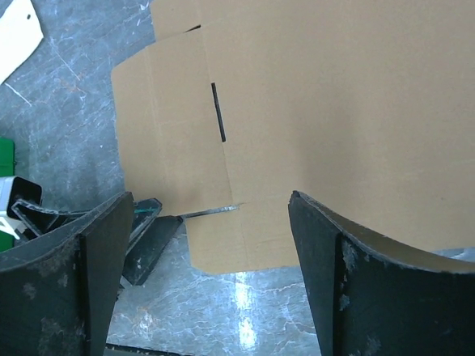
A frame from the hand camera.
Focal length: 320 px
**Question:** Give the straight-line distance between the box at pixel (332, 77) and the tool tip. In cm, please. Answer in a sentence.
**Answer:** The distance from the fingertips to the box at pixel (332, 77) is 18 cm.

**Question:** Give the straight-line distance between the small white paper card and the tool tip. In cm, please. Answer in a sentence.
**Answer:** The distance from the fingertips to the small white paper card is 44 cm.

